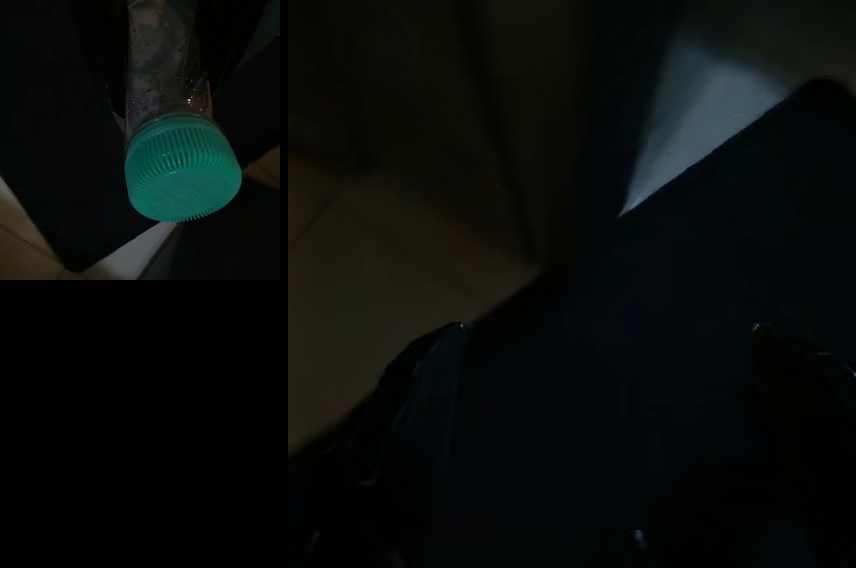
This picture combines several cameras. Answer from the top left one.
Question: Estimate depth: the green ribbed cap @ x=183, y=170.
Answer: 6.2 cm

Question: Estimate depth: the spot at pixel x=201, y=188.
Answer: 6.7 cm

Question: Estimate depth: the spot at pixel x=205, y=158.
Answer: 6.1 cm

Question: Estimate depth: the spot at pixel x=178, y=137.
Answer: 6.3 cm

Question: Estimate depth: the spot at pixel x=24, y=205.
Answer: 57.8 cm

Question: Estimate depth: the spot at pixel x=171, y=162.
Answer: 6.2 cm

